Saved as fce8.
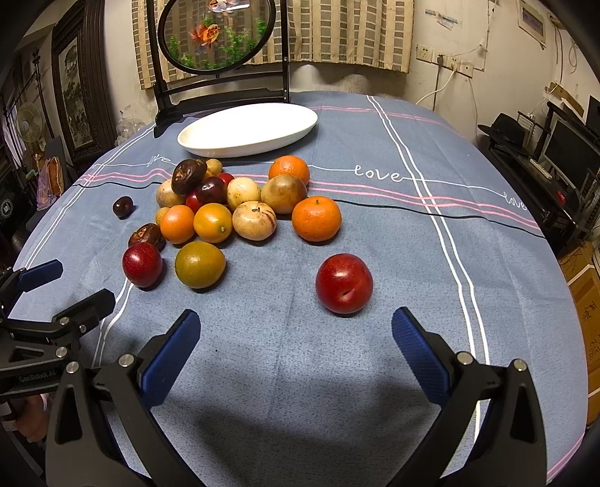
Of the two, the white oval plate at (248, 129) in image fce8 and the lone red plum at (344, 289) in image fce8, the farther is the white oval plate.
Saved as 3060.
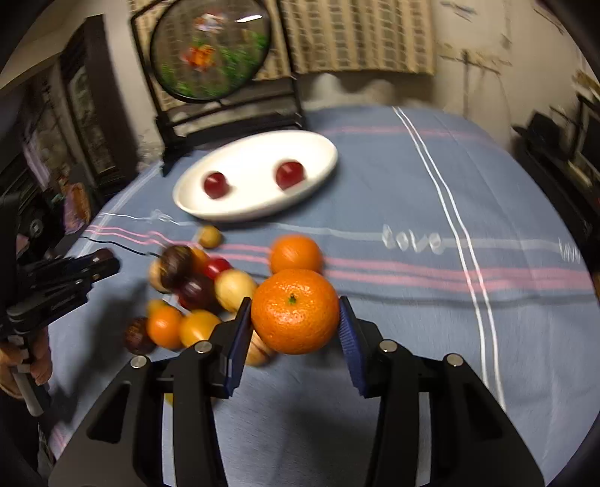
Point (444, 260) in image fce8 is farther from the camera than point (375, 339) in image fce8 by 4.0 centimetres.
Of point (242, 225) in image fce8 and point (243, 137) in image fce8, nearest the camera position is point (242, 225) in image fce8.
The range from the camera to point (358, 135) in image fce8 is 36.5 centimetres.
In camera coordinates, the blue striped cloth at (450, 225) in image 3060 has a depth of 21.0 centimetres.
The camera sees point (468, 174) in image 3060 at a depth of 25.6 centimetres.
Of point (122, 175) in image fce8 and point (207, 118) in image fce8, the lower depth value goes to point (122, 175) in image fce8.
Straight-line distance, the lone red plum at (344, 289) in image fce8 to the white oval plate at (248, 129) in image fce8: 38.6 centimetres.
